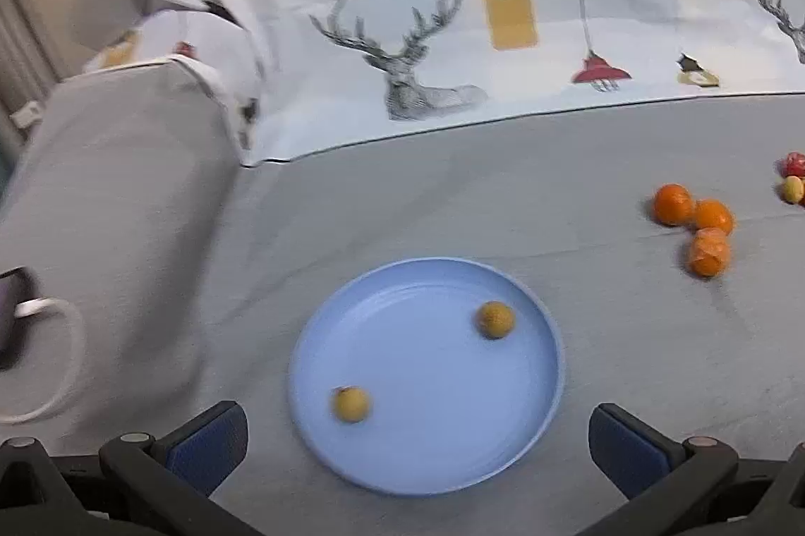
<question>The blue plate: how wide?
A: 43.2cm B: 20.0cm C: 9.2cm D: 4.2cm</question>
<answer>B: 20.0cm</answer>
<question>At what distance from the camera does the blue plate appear?
A: 37.4cm B: 20.1cm</question>
<answer>A: 37.4cm</answer>
<question>Give the depth of the plastic-wrapped orange seen at (674, 205) relative to the camera.
A: 69.2cm B: 172.7cm C: 109.3cm D: 43.8cm</question>
<answer>D: 43.8cm</answer>
